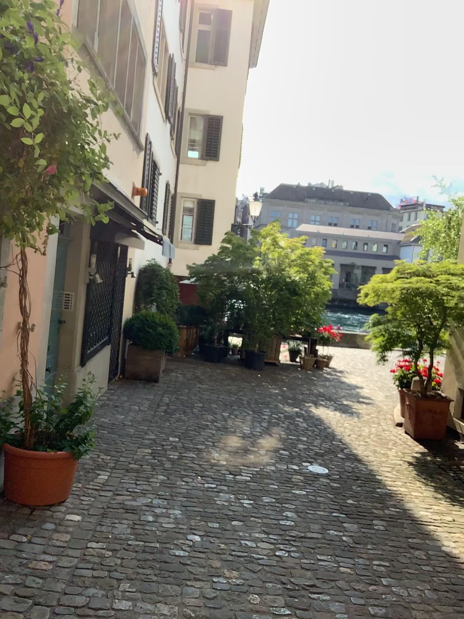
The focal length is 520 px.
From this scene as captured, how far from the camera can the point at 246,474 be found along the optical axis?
4.43 metres

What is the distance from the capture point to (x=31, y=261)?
12.1 feet

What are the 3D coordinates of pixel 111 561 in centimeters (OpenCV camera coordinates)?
(-64, 132, 270)

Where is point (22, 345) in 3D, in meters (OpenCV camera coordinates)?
(-1.47, 0.27, 3.61)

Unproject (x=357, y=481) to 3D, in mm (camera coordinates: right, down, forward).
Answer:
(1099, 1529, 4566)

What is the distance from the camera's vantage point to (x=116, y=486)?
3.76 m

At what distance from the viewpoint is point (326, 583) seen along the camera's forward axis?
2754 millimetres

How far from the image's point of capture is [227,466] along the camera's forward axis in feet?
15.0

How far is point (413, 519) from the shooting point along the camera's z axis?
378cm

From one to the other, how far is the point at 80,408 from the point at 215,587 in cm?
155

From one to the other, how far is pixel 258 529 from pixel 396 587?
2.90 feet

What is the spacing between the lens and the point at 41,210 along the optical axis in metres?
2.73

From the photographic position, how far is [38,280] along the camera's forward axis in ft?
12.6

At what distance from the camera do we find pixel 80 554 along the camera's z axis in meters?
2.74
